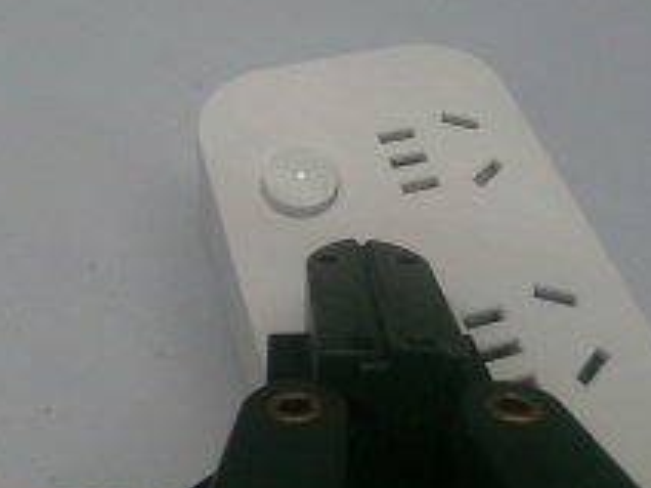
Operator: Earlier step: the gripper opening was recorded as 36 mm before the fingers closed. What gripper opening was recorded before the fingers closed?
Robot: The recorded gripper opening was 36 mm.
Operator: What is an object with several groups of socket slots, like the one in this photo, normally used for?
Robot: It is normally used to supply electricity to several plugged-in devices at once.
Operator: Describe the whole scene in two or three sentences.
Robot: A white power strip with rounded corners lies on a plain, pale grey surface, with a round button and groups of socket slots on its top. A dark gripper with two closed fingers reaches in from the bottom of the view, covering part of the strip.
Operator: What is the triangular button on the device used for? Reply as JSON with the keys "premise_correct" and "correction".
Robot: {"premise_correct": false, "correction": "The button on the device is round, not triangular."}
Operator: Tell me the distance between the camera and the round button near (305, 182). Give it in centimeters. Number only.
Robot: 12.4
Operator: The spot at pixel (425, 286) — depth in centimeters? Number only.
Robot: 8.6
